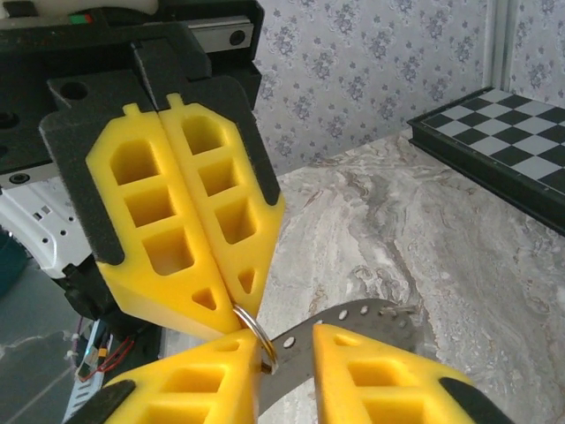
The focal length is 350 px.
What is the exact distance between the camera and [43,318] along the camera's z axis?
0.57m

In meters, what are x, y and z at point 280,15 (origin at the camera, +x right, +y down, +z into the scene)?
(-0.006, -0.341, 0.593)

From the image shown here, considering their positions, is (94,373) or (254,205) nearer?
(254,205)

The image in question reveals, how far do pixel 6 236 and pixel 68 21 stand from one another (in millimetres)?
753

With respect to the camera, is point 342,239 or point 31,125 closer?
point 31,125

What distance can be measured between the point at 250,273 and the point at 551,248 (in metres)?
0.45

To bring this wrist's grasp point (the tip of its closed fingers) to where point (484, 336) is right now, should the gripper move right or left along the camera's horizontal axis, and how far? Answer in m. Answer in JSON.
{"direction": "right", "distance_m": 0.202}

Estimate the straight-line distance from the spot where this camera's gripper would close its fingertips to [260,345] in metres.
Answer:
0.01

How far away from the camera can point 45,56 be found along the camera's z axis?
0.08 m

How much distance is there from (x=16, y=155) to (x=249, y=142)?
74 mm

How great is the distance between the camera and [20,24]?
88mm

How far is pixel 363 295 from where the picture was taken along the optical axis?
0.43 m

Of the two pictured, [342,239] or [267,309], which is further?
[342,239]

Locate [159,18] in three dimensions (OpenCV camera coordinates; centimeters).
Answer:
(-4.0, -6.2, 10.9)

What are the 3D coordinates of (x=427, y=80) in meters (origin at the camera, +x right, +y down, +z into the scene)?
(0.300, -0.274, 0.714)

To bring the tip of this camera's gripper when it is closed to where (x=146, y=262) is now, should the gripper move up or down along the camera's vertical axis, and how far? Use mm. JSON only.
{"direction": "up", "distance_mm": 24}

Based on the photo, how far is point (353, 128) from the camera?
0.74 metres

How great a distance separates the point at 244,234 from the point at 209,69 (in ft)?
0.16

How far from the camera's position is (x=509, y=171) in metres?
0.46

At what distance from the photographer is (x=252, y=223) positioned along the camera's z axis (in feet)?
0.32

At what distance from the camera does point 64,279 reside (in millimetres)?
389

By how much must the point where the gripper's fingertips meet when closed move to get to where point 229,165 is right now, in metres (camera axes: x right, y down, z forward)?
(-0.016, -0.048, 0.002)

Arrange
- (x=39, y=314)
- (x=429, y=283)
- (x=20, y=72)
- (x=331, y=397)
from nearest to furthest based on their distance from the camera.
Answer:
(x=331, y=397) → (x=20, y=72) → (x=429, y=283) → (x=39, y=314)

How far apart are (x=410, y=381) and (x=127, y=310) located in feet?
0.23

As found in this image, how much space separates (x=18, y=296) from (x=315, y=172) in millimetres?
609

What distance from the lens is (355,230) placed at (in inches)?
20.44

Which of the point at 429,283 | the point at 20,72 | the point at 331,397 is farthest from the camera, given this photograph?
the point at 429,283
